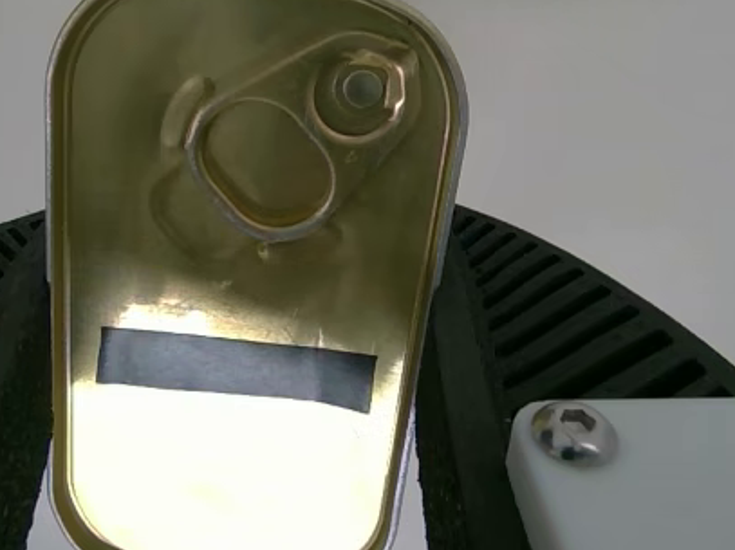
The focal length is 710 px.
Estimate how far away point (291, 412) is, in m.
0.100
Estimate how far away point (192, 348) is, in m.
0.099
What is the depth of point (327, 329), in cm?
9.8
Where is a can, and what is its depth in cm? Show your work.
Location: (259, 128)
Edge pixels: (50, 255), (427, 309)
Span in pixels = sqrt((427 - 50)^2 + (309 - 255)^2) = 381 px
Actual span: about 5.2 cm
Distance from the camera = focal length * actual span / span in pixels = 710 * 5.2 / 381 = 9.7 cm
